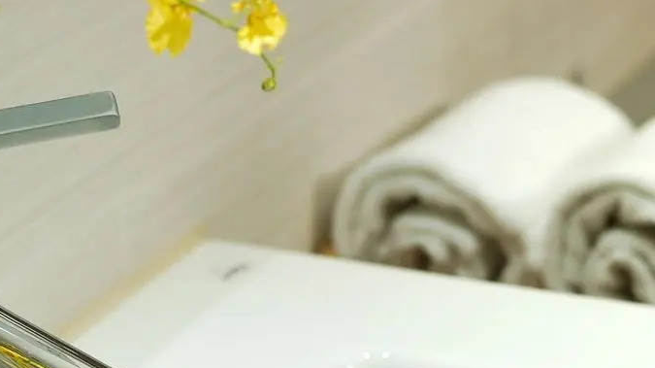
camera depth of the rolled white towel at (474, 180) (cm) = 130.1
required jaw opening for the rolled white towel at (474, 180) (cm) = 9.7
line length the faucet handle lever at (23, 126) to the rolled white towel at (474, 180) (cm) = 42.7
